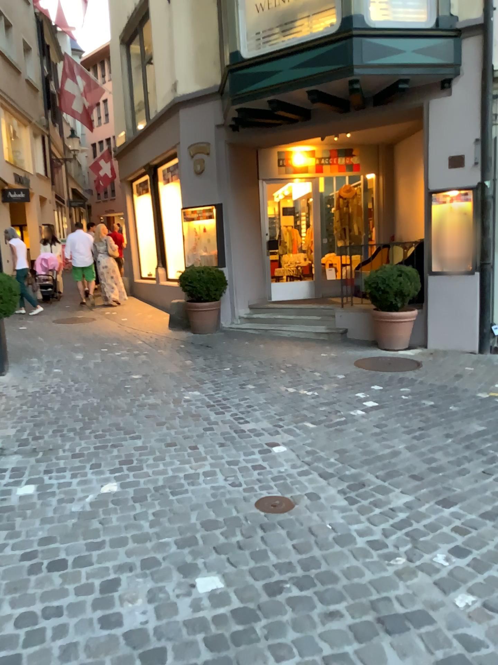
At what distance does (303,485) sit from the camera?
3.08 m

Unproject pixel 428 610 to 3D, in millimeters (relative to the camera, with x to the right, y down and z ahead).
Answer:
(654, 1034, 1993)

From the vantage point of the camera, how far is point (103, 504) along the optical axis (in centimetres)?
288

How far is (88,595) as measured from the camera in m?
2.12

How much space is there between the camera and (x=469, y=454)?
11.3ft

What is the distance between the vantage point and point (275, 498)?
115 inches

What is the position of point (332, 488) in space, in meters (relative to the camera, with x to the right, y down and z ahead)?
(0.46, 0.90, 3.03)

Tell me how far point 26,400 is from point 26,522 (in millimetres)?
2344

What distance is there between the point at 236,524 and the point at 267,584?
511mm

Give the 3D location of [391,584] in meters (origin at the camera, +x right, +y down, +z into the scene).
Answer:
(0.56, 1.01, 2.15)

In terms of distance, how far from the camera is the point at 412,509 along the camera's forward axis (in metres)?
2.76

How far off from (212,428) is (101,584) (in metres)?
1.91

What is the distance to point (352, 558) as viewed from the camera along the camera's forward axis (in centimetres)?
234

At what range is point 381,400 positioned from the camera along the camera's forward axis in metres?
4.62

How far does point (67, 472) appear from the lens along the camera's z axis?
129 inches

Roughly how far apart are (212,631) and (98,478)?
1.50 meters
